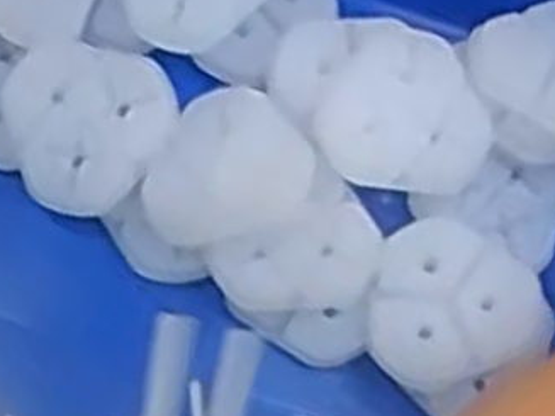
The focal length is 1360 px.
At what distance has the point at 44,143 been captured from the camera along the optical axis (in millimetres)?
298

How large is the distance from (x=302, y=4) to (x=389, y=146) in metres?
0.048

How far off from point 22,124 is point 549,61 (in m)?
0.118

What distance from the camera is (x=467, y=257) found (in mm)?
299

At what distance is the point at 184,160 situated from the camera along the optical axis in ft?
0.975

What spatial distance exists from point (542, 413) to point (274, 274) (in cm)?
9.3

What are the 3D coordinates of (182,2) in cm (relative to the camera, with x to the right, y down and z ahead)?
(-2.2, -4.6, 31.2)

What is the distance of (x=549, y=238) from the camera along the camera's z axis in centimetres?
31.6

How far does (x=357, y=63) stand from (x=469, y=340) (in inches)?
2.59

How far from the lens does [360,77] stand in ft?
0.994

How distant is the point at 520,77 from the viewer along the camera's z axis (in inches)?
12.14

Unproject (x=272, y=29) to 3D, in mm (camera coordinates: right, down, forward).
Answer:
(-1, -41, 315)

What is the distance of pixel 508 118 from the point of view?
0.310 meters

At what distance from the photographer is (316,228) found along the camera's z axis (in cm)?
30.0

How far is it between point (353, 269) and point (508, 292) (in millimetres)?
34

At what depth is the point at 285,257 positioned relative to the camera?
298 mm

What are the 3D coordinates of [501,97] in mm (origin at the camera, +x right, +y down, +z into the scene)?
(50, -25, 308)

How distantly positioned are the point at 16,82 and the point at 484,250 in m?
0.109
